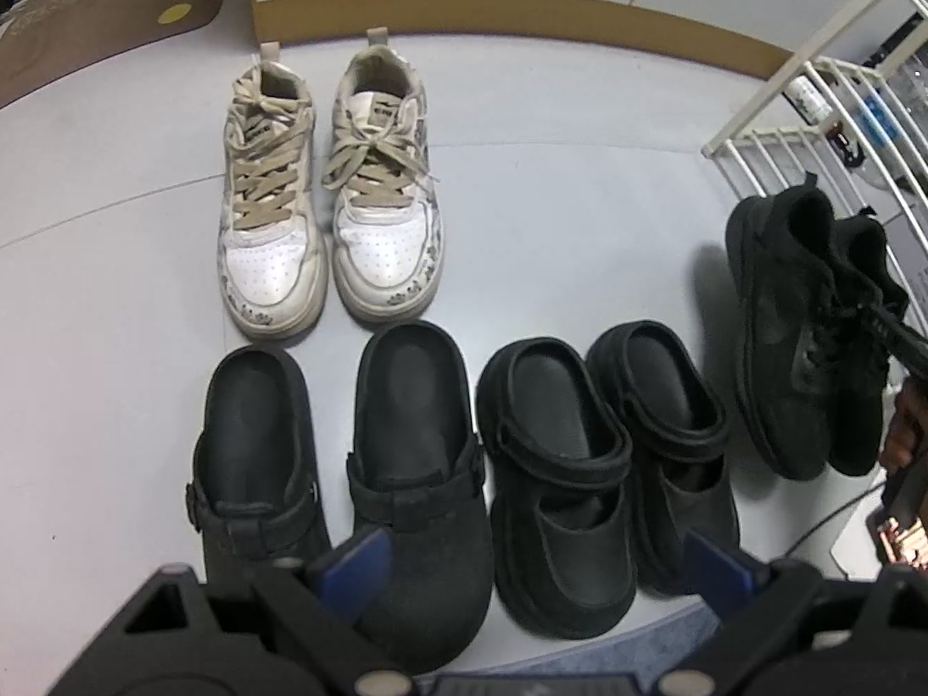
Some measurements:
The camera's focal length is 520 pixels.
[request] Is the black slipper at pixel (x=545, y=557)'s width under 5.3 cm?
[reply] No.
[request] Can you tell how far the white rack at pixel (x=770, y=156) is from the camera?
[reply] 68.5 cm.
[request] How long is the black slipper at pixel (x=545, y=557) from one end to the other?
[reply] 25.8 cm.
